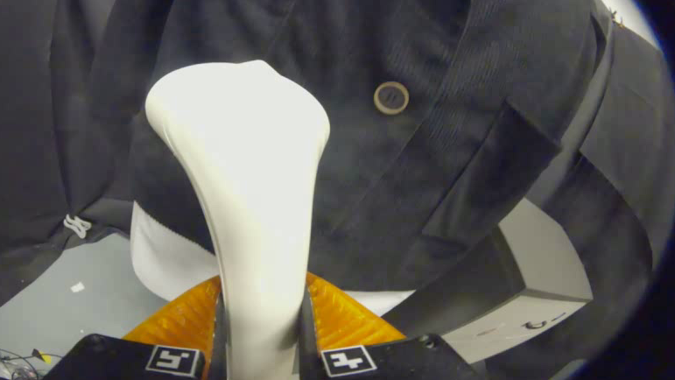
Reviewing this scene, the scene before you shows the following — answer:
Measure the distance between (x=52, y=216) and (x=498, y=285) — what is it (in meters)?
1.356

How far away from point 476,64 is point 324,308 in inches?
7.76

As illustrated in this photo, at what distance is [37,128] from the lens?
1.569 ft

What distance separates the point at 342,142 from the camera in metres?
0.186

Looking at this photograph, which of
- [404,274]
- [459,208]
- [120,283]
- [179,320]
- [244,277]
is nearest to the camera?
[179,320]

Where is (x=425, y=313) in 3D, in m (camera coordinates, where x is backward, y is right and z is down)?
(-0.334, 0.125, 0.184)

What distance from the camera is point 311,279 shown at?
138mm

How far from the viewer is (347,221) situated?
228 mm

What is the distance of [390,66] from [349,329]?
6.32 inches

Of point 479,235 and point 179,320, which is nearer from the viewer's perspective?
point 179,320

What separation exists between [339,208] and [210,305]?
0.435ft

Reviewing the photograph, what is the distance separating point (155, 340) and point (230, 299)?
4.1cm

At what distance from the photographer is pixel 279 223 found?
0.390 feet

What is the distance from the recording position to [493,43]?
0.161 metres

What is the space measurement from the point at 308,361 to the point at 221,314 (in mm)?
44

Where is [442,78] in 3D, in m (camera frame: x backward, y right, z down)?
(-0.171, 0.075, -0.082)

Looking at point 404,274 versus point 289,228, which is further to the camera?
point 404,274

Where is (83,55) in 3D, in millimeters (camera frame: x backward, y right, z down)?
(-456, -655, -417)

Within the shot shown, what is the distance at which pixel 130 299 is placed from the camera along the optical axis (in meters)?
0.834

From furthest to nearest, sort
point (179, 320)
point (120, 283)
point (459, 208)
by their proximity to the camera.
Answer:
point (120, 283), point (459, 208), point (179, 320)

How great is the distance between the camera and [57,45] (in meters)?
0.386

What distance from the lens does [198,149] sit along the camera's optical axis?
0.370 ft

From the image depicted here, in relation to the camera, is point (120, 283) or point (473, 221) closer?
point (473, 221)
